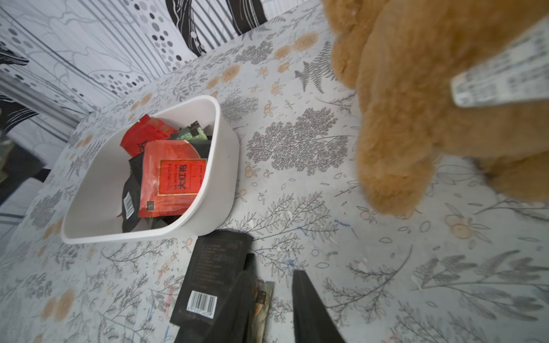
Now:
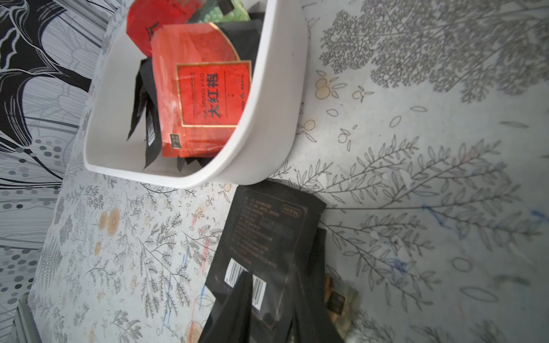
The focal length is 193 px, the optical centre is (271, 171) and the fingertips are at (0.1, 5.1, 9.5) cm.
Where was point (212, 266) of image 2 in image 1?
[175, 306]
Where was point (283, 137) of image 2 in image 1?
[226, 199]
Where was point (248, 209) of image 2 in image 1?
[204, 252]
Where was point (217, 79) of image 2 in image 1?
[185, 167]
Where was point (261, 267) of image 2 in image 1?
[214, 287]
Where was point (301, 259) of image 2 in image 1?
[238, 272]
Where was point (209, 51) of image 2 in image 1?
[182, 153]
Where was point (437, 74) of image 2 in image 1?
[297, 163]
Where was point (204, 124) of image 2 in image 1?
[174, 193]
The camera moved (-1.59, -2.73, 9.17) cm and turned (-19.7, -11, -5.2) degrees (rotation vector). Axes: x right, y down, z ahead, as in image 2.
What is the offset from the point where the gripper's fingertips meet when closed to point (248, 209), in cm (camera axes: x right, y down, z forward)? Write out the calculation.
Same point in image 1: (204, 252)
Lens distortion: small, but non-square pixels can throw off triangulation
Depth ~ 14.8 cm
Right of the camera ~ -1.8 cm
Down from the camera ~ 2.7 cm
Offset = (right, down, depth) - fingertips = (-1.8, 2.7, 14.8) - (0.1, 5.1, 9.5) = (-1.9, -2.4, 5.3) cm
Between the fingers? no
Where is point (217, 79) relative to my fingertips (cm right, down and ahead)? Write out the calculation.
Same point in image 1: (185, 167)
Lens distortion: small, but non-square pixels can throw off triangulation
Depth ~ 12.5 cm
Right of the camera ~ -3.5 cm
Down from the camera ~ -5.6 cm
Offset = (right, down, depth) - fingertips = (-3.5, -5.6, 12.5) - (0.1, 5.1, 9.5) = (-3.6, -10.7, 3.0) cm
Between the fingers? no
